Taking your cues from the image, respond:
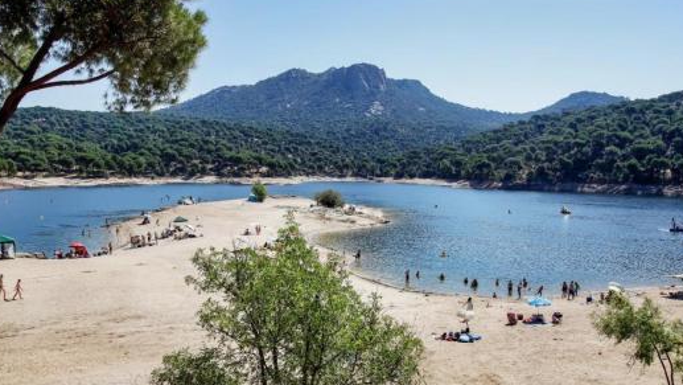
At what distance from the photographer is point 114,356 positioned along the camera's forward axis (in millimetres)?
23281

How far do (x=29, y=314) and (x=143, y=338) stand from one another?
8.02 meters

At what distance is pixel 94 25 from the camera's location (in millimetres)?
12996

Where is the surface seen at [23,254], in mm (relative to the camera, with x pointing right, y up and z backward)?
(-30333, -5934, -50637)

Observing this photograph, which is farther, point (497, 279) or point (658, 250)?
point (658, 250)

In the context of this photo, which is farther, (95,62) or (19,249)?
(19,249)

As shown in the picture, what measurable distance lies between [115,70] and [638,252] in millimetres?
66455

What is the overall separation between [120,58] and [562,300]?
36.3m

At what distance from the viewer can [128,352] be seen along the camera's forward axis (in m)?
23.9

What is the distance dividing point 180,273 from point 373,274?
1809 cm

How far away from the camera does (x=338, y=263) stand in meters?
11.7

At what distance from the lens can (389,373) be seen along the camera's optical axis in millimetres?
10615

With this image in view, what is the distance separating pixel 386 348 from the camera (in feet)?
34.9

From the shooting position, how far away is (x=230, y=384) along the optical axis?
10904 mm

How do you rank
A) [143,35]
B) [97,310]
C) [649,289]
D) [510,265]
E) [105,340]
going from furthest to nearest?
[510,265], [649,289], [97,310], [105,340], [143,35]

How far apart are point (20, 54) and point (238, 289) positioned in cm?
994

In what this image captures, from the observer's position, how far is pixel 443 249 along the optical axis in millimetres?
65672

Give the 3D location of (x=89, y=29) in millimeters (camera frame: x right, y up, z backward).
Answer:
(-6143, 3952, -13018)

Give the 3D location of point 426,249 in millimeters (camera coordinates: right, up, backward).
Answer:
(10424, -7023, -65545)

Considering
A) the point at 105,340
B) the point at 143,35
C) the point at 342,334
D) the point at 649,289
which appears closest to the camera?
the point at 342,334

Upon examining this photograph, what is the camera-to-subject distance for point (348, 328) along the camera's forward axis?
9662 millimetres

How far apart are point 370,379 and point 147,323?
2093cm
